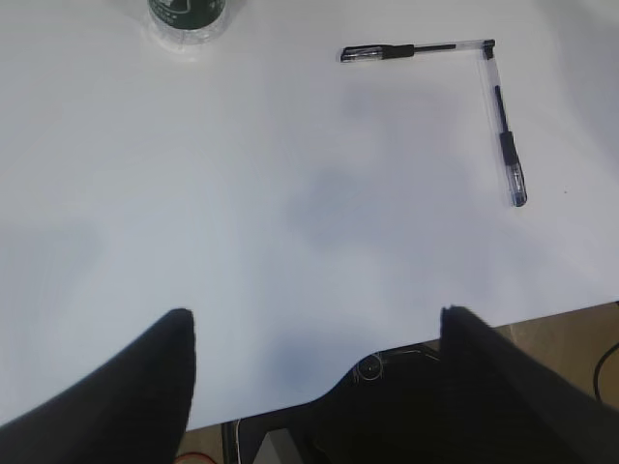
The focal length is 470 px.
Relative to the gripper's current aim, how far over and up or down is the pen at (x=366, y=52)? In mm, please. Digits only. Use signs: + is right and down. [+44, -57]
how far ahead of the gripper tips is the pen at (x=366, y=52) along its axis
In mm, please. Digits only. 335
